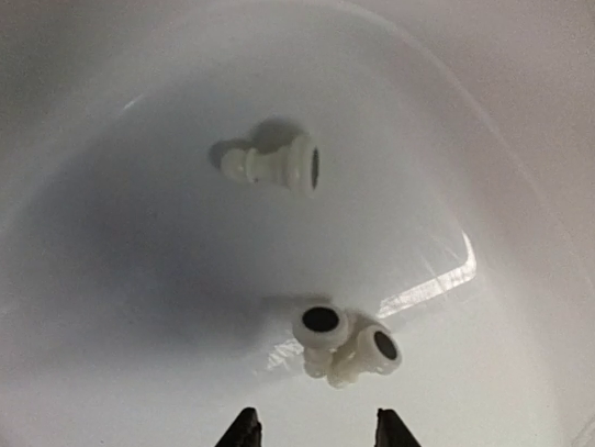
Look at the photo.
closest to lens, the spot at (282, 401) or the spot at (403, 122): The spot at (403, 122)
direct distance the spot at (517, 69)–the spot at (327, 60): 2.1 inches
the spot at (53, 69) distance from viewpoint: 3.5 inches
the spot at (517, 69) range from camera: 3.3 inches
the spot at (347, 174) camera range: 3.8 inches
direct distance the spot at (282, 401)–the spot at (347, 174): 3.1 inches
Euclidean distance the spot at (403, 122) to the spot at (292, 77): 1.2 inches
